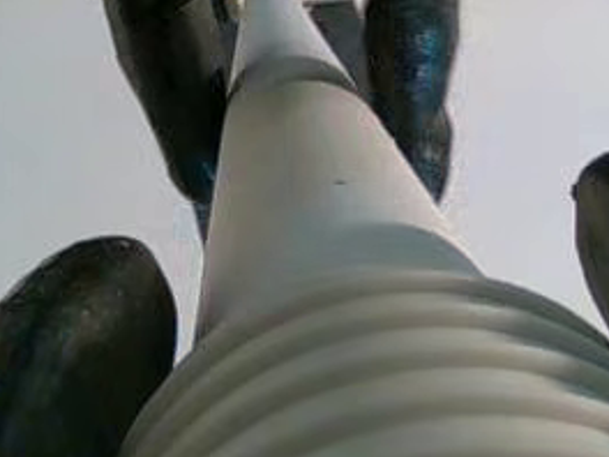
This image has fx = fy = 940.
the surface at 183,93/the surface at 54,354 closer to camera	The surface at 54,354
